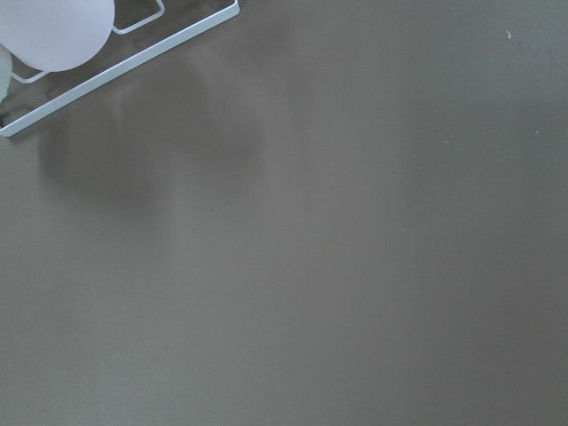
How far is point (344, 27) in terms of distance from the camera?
347 mm

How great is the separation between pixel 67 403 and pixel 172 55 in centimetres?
30.1

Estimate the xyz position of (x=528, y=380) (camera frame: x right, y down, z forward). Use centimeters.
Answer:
(19.5, 13.1, 32.8)

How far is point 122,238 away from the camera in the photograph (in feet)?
1.121

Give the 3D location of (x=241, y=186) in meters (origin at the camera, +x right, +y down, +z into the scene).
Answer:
(-0.035, -0.024, 0.342)

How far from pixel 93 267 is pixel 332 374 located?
0.214 metres

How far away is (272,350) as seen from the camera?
33.4 cm

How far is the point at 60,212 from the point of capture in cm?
34.4

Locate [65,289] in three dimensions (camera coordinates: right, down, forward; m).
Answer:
(-0.181, 0.061, 0.340)

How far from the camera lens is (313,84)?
0.345 meters

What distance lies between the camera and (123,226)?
1.123 feet

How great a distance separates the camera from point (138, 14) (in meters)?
0.350

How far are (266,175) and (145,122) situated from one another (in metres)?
0.111

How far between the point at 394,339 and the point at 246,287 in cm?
12.7

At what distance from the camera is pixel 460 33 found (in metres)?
0.344

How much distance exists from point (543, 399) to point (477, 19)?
1.031 feet

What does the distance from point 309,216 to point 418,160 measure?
10.1 cm

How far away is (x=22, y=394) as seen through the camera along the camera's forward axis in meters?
0.336
